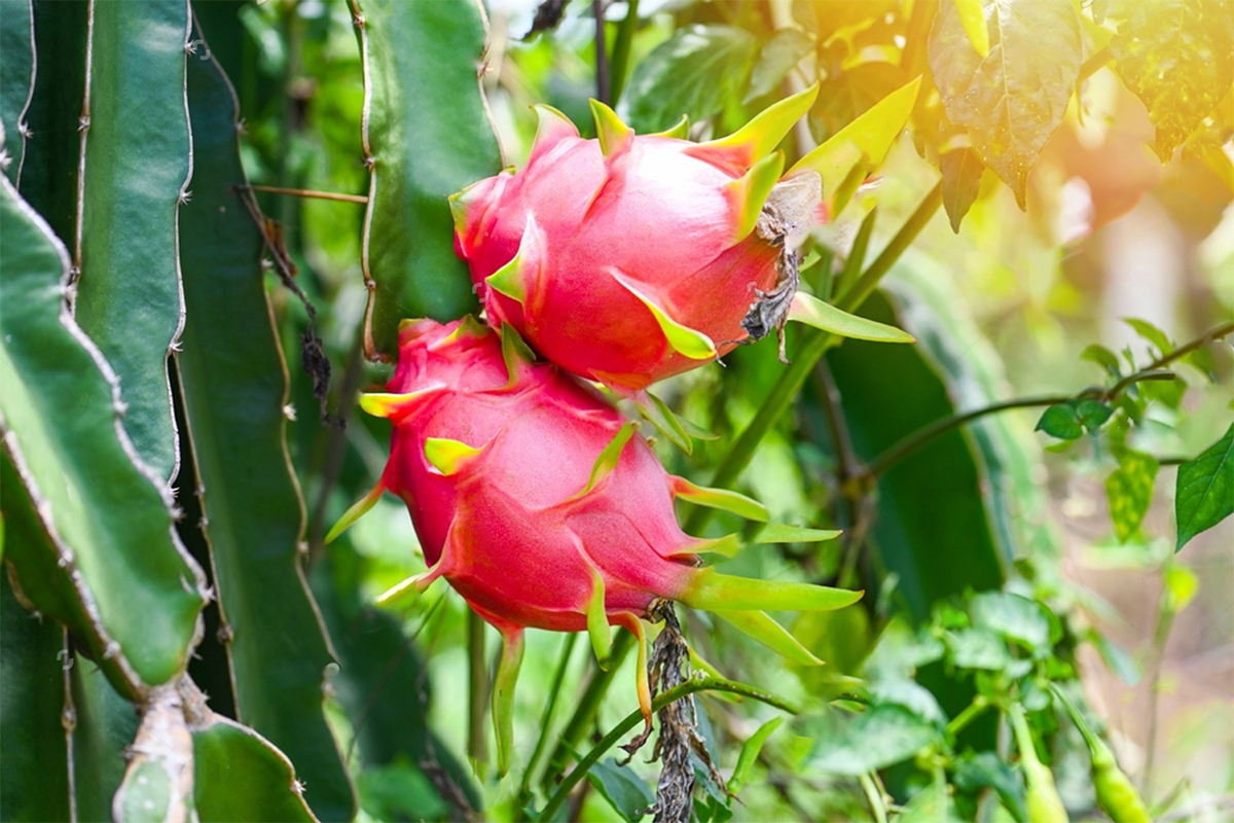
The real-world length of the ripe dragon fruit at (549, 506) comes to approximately 0.166 meters.
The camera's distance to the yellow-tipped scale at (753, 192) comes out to 0.495 meters.
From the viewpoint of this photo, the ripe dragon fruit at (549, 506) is 0.512 meters away.
